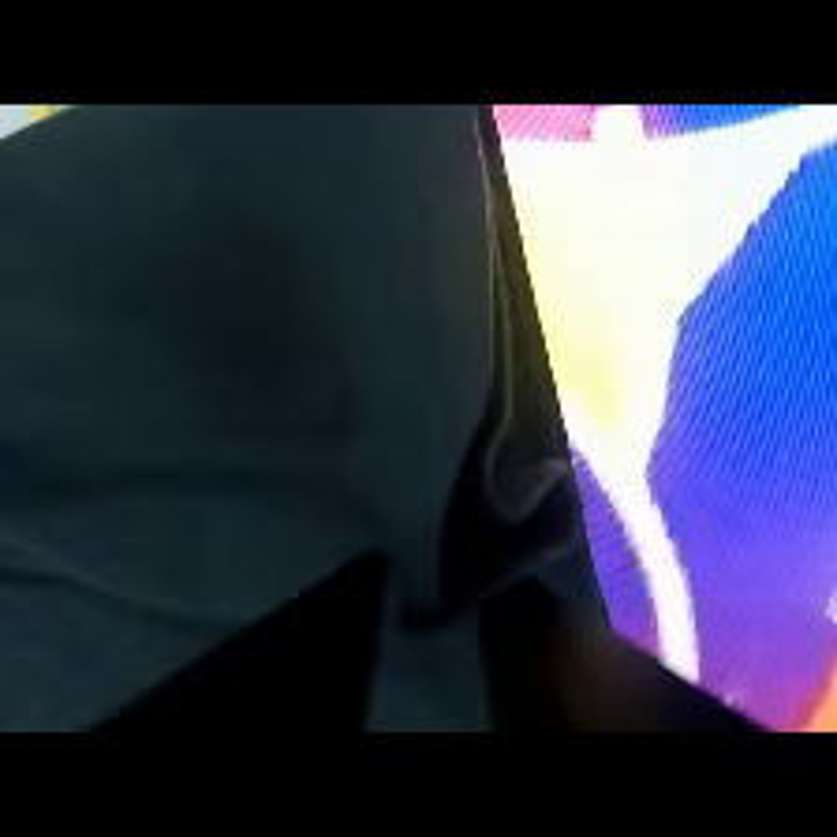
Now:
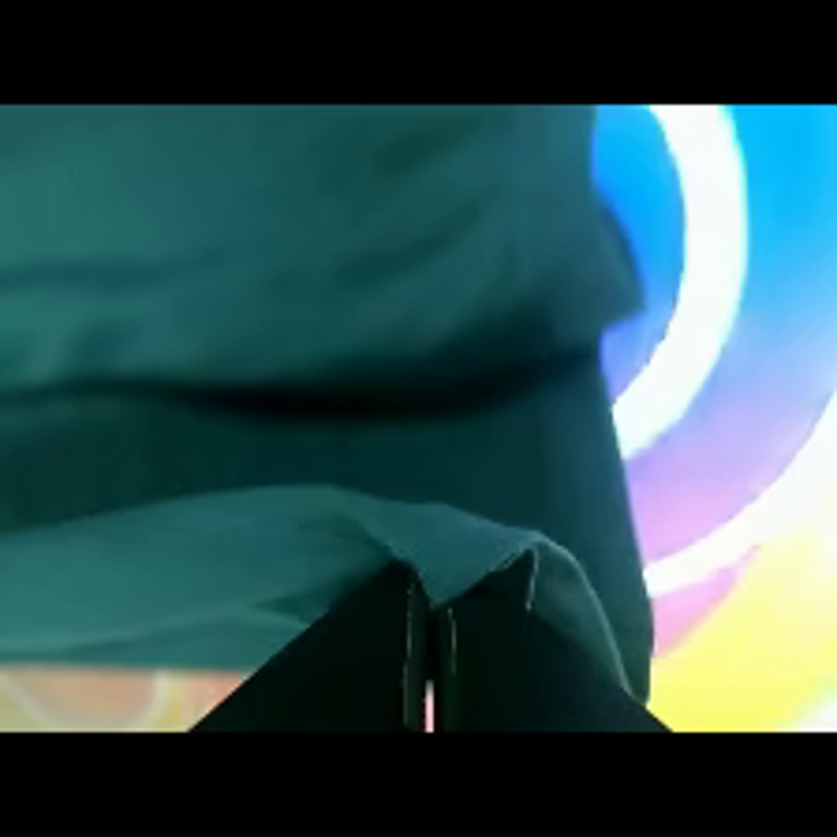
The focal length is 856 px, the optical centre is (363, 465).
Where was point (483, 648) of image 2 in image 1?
on the gripper
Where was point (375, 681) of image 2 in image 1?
on the gripper
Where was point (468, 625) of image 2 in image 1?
on the gripper
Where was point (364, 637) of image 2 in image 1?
on the gripper
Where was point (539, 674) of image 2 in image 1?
on the gripper
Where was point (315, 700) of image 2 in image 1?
on the gripper
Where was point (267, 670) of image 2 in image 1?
on the gripper
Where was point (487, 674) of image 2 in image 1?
on the gripper
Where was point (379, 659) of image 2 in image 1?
on the gripper
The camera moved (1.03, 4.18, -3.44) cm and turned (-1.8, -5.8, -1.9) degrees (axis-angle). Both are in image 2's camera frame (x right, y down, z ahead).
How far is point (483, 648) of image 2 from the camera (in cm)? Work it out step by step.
Same point in image 1: it moves with the camera, so can't triangulate
Estimated depth ≈ 11.9 cm
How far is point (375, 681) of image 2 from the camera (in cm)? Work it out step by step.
Same point in image 1: it moves with the camera, so can't triangulate
Estimated depth ≈ 10.9 cm
